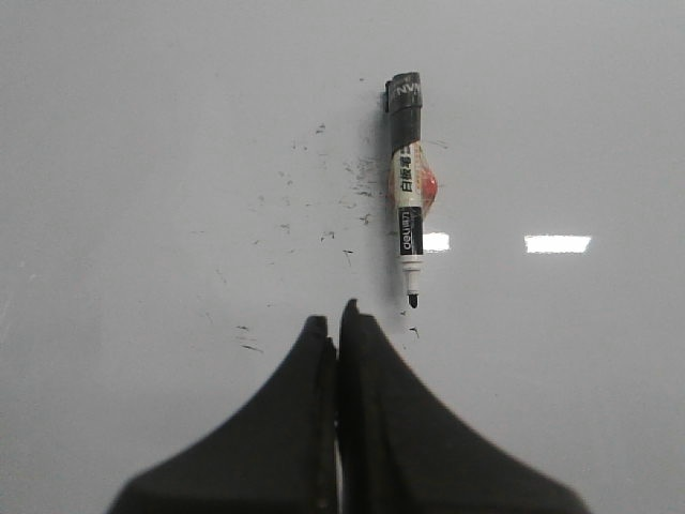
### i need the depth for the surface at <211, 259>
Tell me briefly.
Approximately 13.1 in.

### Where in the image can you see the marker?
<407, 186>

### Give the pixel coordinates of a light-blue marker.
This photo doesn't show any light-blue marker.

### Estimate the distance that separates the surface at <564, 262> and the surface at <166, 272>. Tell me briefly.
~9.7 in

